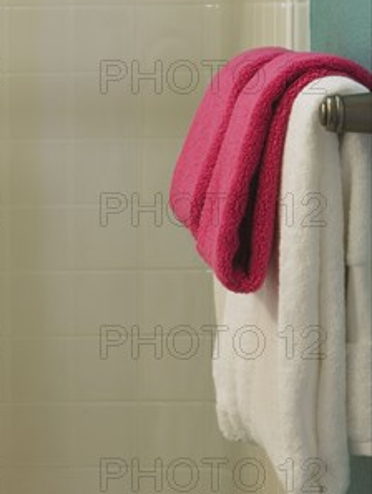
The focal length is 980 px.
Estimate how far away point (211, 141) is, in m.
1.127
